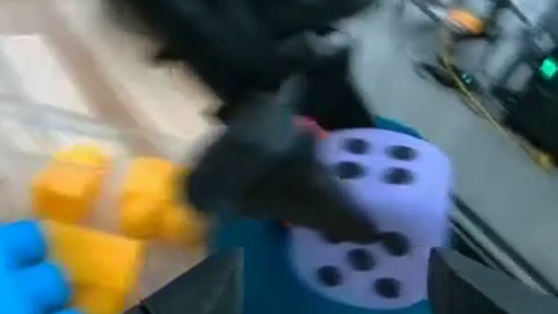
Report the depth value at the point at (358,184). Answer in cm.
25.3

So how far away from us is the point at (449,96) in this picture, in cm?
295.9

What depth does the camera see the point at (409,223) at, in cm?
24.3

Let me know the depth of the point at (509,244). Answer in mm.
2038

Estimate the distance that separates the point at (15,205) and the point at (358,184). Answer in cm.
24.9

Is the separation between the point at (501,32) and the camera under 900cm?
yes

